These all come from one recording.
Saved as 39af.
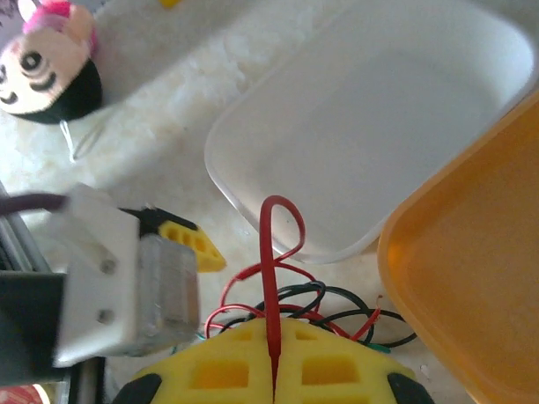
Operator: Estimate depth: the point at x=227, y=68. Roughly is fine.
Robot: approx. 403 mm
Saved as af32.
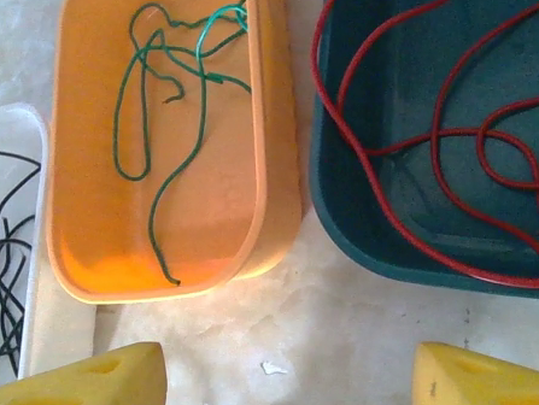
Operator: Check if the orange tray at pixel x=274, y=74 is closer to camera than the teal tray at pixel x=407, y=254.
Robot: no
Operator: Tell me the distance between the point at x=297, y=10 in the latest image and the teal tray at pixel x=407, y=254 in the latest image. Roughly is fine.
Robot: approx. 187 mm
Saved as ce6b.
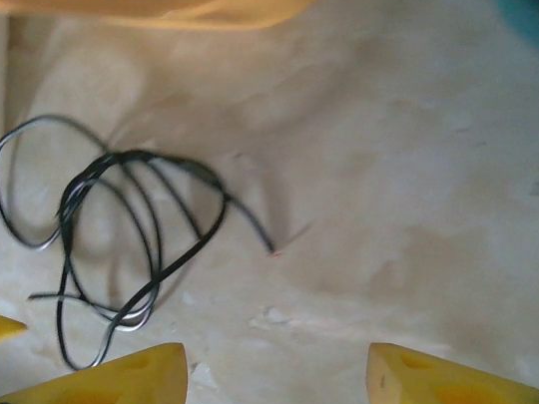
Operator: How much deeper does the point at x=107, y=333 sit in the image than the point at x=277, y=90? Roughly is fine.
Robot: approx. 51 mm
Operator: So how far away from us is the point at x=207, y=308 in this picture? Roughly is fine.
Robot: approx. 196 mm
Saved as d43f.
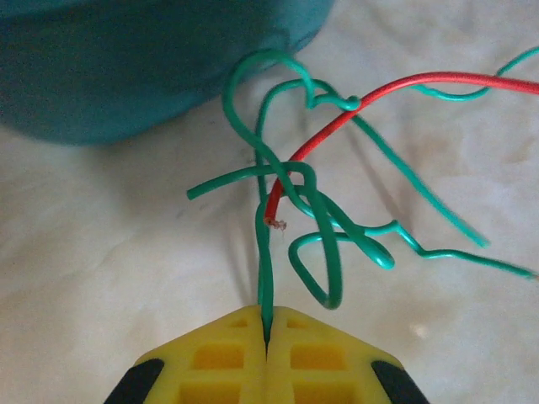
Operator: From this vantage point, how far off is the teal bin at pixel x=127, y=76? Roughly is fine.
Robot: approx. 85 mm
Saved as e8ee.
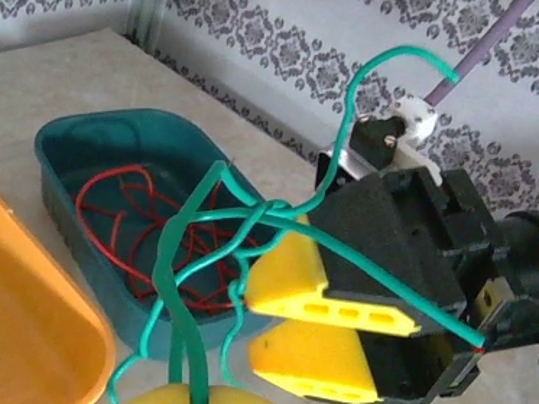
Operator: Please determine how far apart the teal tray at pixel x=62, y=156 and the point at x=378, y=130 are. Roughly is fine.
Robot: approx. 318 mm
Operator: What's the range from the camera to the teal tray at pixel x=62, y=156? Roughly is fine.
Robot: approx. 499 mm
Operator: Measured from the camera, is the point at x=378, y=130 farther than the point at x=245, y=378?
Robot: no
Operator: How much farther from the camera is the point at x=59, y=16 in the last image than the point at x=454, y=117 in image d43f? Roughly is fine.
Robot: 577 mm
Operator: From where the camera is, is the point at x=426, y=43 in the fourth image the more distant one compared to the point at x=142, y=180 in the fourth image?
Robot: yes
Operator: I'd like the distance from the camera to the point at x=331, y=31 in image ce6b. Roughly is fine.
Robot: approx. 157 mm
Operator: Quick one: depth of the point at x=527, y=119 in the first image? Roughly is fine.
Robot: approx. 238 mm
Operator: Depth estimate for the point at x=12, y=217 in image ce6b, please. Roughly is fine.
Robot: approx. 236 mm
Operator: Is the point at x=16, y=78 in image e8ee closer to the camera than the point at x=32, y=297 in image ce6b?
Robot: no
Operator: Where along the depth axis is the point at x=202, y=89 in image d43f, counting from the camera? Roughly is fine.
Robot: approx. 112 mm
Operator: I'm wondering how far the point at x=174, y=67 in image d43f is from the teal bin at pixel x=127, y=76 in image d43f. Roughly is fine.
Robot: approx. 14 mm
